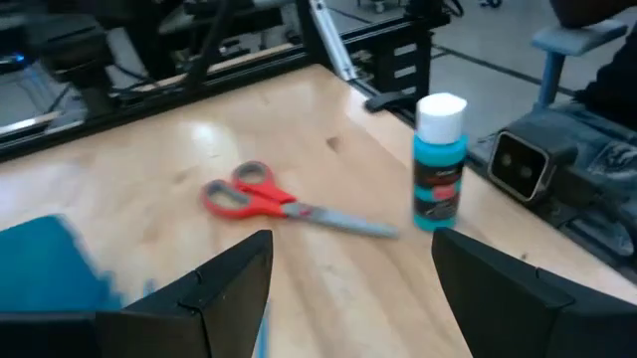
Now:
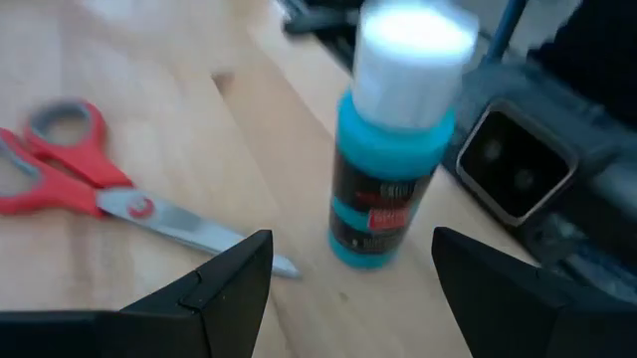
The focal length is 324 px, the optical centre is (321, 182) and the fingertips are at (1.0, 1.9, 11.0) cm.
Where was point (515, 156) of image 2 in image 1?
[518, 160]
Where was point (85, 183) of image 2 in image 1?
[272, 201]
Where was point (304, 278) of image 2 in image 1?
[401, 238]
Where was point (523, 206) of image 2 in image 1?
[530, 189]
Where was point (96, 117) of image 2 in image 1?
[267, 169]
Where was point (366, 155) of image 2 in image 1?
[428, 157]
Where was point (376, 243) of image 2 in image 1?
[441, 212]
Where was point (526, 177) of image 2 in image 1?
[528, 171]
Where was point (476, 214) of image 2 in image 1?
[506, 200]
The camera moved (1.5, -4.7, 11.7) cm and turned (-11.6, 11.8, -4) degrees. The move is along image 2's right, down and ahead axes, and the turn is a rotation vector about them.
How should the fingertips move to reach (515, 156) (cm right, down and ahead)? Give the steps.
Same point in image 1: (518, 160)
Lens distortion: small
Without the rotation = (518, 160) rotated by (11.6, -11.8, 4) degrees = (443, 108)
Parallax in x = 443 − 515 = -72 px
Pixels from centre = 443 − 321 = 122 px
Depth = (focal length × move right − pixels from centre × move ahead) ÷ parallax = (324 × 1.5 − 122 × 11.7) ÷ (-72) = (486 − 1427.4) ÷ (-72) = -941.4 ÷ (-72) = 13.1 cm
Right of the camera = (x − centre x) × depth ÷ focal length = (515 − 321) × 13.1 ÷ 324 = 7.8 cm
Down from the camera = (y − centre y) × depth ÷ focal length = (156 − 182) × 13.1 ÷ 324 = -1.1 cm
Offset = (right, down, depth) − fingertips = (7.8, -1.1, 13.1) − (1.0, 1.9, 11.0) = (6.8, -3.0, 2.1) cm
Would the fingertips close on that exact spot? no
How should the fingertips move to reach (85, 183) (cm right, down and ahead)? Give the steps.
Same point in image 1: (272, 201)
Lens distortion: small
Without the rotation = (272, 201) rotated by (11.6, -11.8, 4) degrees = (201, 128)
Parallax in x = 201 − 85 = 116 px
Pixels from centre = 201 − 321 = -120 px
Depth = (focal length × move right − pixels from centre × move ahead) ÷ parallax = (324 × 1.5 − (-120) × 11.7) ÷ 116 = (486 − (-1404)) ÷ 116 = 1890 ÷ 116 = 16.3 cm
Right of the camera ≈ -12.1 cm
Down from the camera ≈ 0.0 cm
Offset = (right, down, depth) − fingertips = (-12.1, 0.0, 16.3) − (1.0, 1.9, 11.0) = (-13.1, -1.9, 5.3) cm
Would the fingertips close on that exact spot? no
